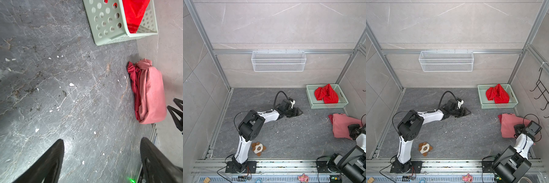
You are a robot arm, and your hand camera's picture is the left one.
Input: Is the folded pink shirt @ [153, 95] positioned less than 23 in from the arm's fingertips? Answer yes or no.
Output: Yes.
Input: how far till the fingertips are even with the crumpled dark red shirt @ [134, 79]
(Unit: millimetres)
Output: Estimated 269 mm.
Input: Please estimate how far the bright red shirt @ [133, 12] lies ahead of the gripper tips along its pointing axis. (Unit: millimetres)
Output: 330 mm.
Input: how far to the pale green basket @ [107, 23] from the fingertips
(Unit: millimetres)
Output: Around 189 mm to the pale green basket @ [107, 23].
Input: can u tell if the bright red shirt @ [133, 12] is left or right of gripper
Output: Right.
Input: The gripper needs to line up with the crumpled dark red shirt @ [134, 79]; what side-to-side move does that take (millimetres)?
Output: From here, 114 mm right.
